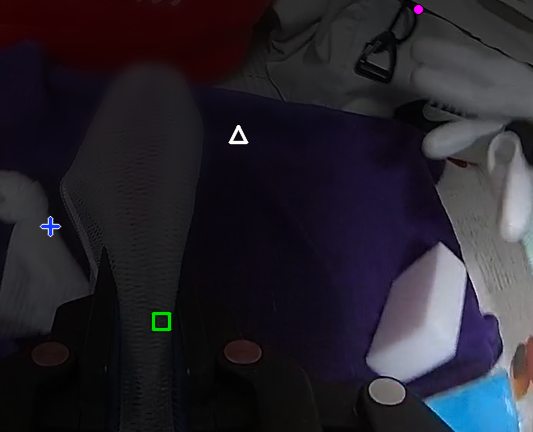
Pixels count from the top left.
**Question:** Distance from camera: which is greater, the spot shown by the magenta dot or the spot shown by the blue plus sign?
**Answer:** the spot shown by the magenta dot

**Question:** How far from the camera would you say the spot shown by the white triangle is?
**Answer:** 31 cm

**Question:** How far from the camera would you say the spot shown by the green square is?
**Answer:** 10 cm

